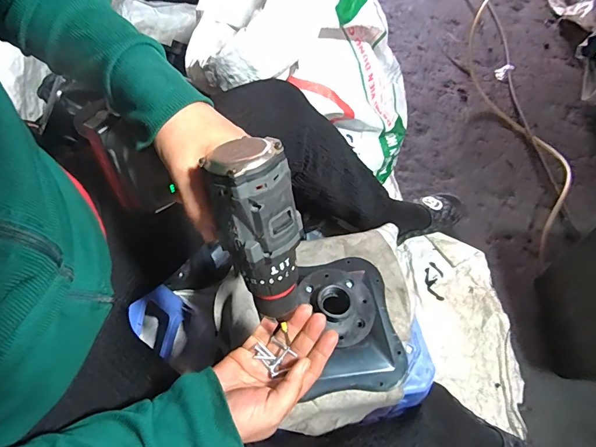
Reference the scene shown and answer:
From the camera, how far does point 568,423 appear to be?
736 millimetres

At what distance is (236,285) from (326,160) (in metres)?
0.237

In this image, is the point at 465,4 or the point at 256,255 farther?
the point at 465,4

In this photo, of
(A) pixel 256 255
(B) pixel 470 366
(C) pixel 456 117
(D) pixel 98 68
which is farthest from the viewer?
(C) pixel 456 117

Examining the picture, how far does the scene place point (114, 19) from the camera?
296 millimetres

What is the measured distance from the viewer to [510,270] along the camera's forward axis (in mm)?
869

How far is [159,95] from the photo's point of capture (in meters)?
0.272

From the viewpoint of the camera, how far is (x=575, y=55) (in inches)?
47.81

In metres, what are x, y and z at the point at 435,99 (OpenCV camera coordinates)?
(0.399, -0.367, 1.159)

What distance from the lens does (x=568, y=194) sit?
963 mm

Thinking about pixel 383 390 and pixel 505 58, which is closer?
pixel 383 390

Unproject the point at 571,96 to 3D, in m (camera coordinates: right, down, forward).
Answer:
(0.793, -0.372, 1.186)

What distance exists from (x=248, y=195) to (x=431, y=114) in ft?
3.335

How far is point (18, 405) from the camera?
29.4 cm

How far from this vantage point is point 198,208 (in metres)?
0.275

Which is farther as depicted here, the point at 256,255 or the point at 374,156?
the point at 374,156

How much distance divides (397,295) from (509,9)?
4.462ft

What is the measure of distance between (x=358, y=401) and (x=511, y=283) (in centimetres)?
54.4

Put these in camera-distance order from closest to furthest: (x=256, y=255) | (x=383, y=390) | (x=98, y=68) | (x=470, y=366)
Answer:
(x=256, y=255) < (x=98, y=68) < (x=383, y=390) < (x=470, y=366)

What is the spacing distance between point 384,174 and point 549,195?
417 mm

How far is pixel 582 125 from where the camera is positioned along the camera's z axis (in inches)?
43.62

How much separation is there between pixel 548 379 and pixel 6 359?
887mm

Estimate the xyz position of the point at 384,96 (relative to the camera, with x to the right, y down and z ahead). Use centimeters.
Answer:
(17.0, -25.6, 77.9)
